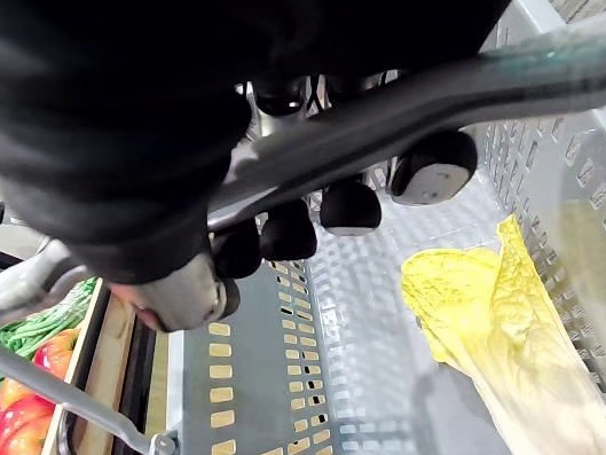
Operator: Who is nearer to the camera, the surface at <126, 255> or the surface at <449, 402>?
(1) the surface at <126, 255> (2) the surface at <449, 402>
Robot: 1
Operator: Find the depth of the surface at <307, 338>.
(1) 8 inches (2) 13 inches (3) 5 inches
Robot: 2
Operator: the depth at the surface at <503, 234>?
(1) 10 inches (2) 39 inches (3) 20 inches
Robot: 1
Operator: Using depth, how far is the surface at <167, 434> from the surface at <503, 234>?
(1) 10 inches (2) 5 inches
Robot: 1
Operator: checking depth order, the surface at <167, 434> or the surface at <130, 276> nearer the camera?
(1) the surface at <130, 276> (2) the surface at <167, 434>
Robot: 1
